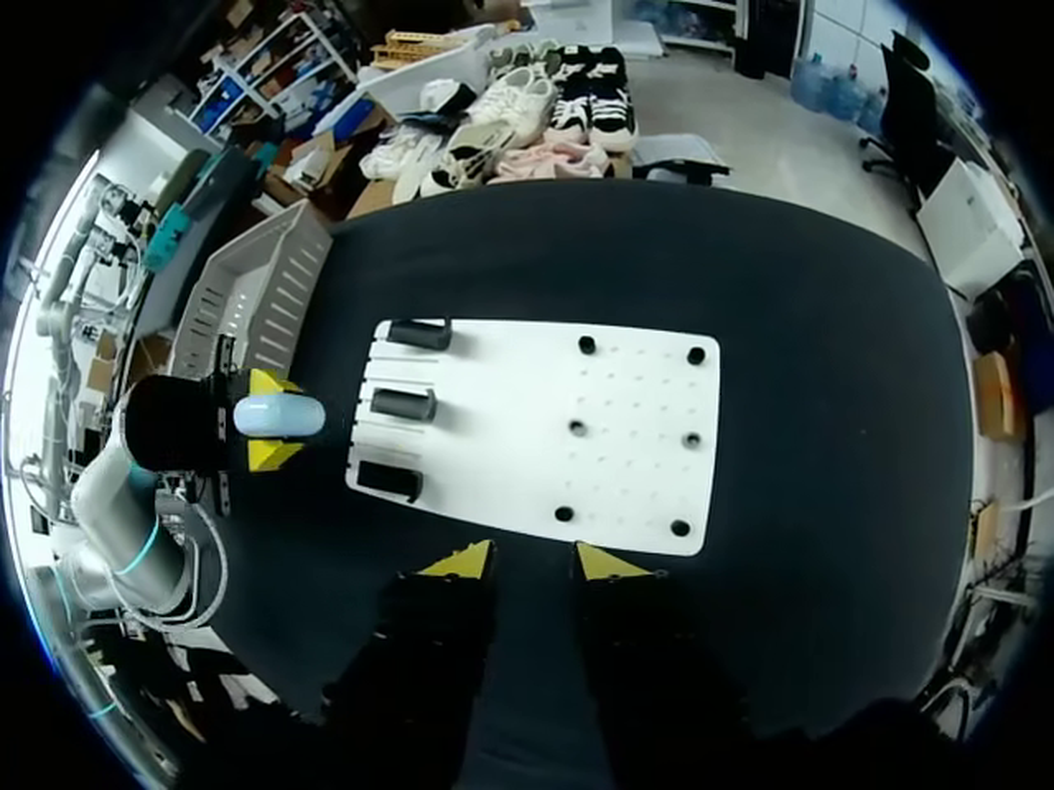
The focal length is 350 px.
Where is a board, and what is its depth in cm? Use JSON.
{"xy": [634, 478], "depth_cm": 22.8}
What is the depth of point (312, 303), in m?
0.356
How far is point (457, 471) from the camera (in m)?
0.258
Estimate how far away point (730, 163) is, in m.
1.079
